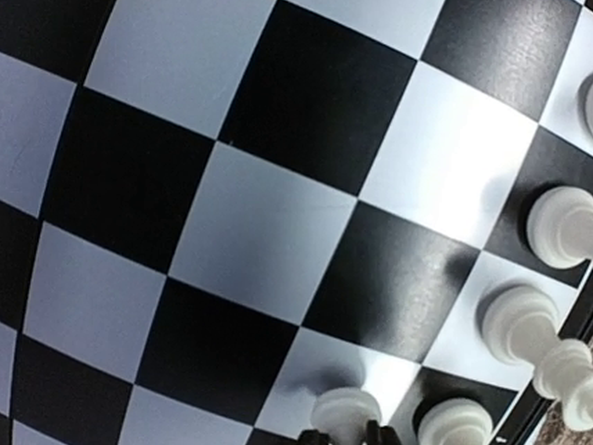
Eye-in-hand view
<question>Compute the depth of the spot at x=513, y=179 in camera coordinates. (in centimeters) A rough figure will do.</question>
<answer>Somewhere near 10 cm.</answer>
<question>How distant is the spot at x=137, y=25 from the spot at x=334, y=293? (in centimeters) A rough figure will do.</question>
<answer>I'd say 7 cm.</answer>
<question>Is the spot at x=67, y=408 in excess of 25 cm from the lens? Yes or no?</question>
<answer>no</answer>
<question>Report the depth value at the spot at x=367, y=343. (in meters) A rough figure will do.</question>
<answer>It's about 0.11 m away.</answer>
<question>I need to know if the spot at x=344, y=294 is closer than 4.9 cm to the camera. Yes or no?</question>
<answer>no</answer>
